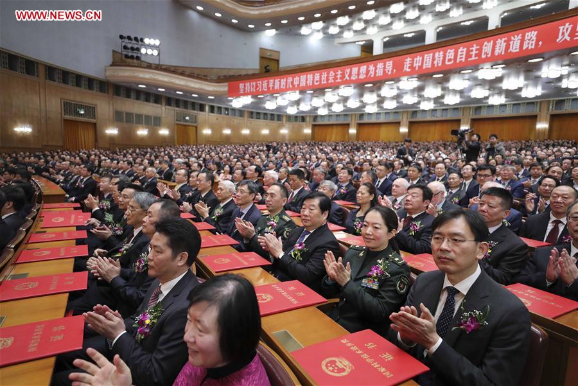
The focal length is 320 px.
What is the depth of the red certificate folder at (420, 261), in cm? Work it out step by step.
Opposite edges: (403, 257), (437, 269)
True size ≈ 29.3 cm
Apparent size = √((437 − 403)² + (269 − 257)²) = 36 px
Distance from the camera = focal length × true size ÷ apparent size = 320 × 29.3 ÷ 36 = 260.4 cm
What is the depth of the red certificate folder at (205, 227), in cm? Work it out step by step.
Opposite edges: (192, 222), (214, 228)
True size ≈ 26.3 cm
Apparent size = √((214 − 192)² + (228 − 222)²) = 23 px
Distance from the camera = focal length × true size ÷ apparent size = 320 × 26.3 ÷ 23 = 365.9 cm
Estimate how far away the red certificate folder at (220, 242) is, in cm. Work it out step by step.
Opposite edges: (200, 246), (238, 242)
True size ≈ 36.5 cm
Apparent size = √((238 − 200)² + (246 − 242)²) = 38 px
Distance from the camera = focal length × true size ÷ apparent size = 320 × 36.5 ÷ 38 = 307.4 cm
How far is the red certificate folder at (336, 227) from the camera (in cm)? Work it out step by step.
Opposite edges: (327, 223), (344, 229)
True size ≈ 21.4 cm
Apparent size = √((344 − 327)² + (229 − 223)²) = 18 px
Distance from the camera = focal length × true size ÷ apparent size = 320 × 21.4 ÷ 18 = 380.4 cm
